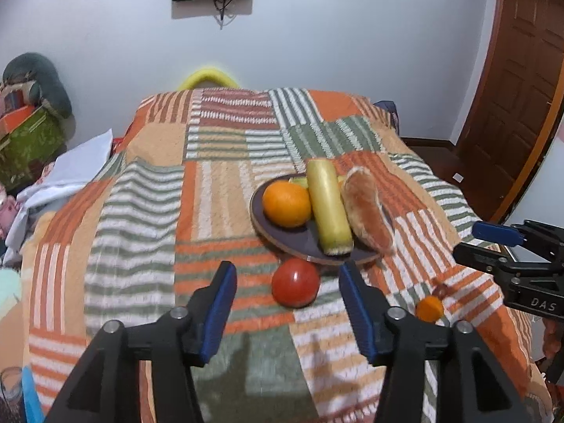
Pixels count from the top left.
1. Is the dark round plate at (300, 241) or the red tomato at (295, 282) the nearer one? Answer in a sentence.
When the dark round plate at (300, 241) and the red tomato at (295, 282) are compared by distance to the camera, the closer is the red tomato.
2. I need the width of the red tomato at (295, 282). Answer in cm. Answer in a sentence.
A gripper closing on the red tomato at (295, 282) needs an opening of about 4.5 cm.
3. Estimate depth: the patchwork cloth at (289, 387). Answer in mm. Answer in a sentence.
From where the picture was taken, the patchwork cloth at (289, 387) is about 166 mm away.
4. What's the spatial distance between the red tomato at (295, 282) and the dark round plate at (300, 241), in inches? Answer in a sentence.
Measured point to point, the red tomato at (295, 282) and the dark round plate at (300, 241) are 2.9 in apart.
